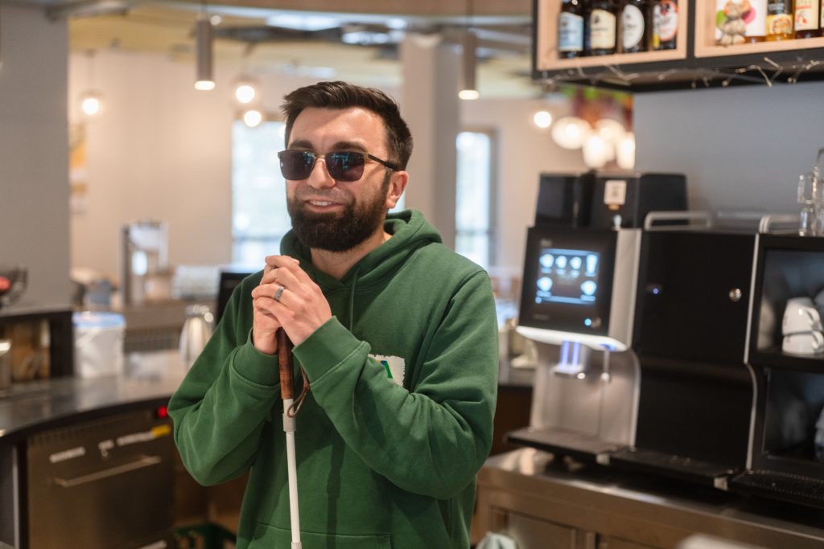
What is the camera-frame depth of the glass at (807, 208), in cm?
250.0
